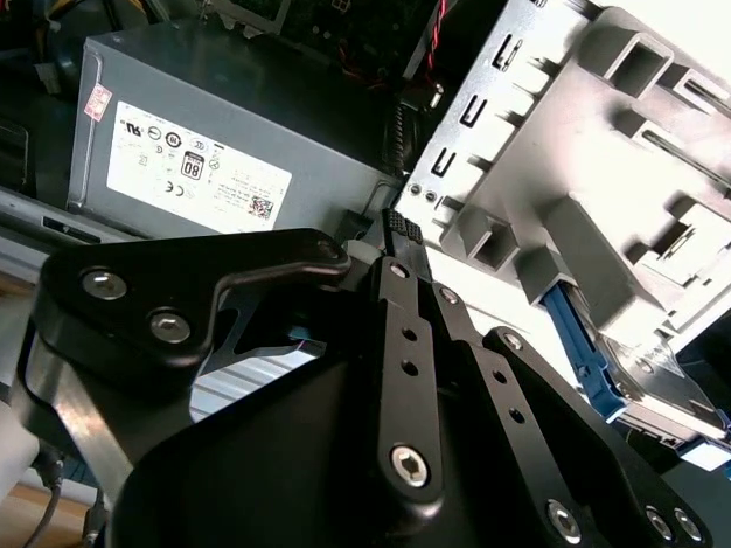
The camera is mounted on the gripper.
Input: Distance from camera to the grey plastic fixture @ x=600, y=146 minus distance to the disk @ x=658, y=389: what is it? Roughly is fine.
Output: Behind the disk @ x=658, y=389, at a greater camera distance, sits the grey plastic fixture @ x=600, y=146, by 2 inches.
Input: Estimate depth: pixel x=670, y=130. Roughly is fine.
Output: Along the camera's viewing axis, pixel x=670, y=130 is 13 inches out.
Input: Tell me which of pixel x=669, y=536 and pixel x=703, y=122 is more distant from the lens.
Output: Between pixel x=669, y=536 and pixel x=703, y=122, the more distant from the lens is pixel x=703, y=122.
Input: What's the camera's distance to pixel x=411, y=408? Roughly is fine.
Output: From the viewpoint of this photo, pixel x=411, y=408 is 3 inches away.
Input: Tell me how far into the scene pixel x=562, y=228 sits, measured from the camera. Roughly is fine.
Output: Along the camera's viewing axis, pixel x=562, y=228 is 14 inches out.
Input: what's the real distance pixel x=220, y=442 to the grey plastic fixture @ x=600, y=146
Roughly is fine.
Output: The Euclidean distance from pixel x=220, y=442 to the grey plastic fixture @ x=600, y=146 measures 14 inches.
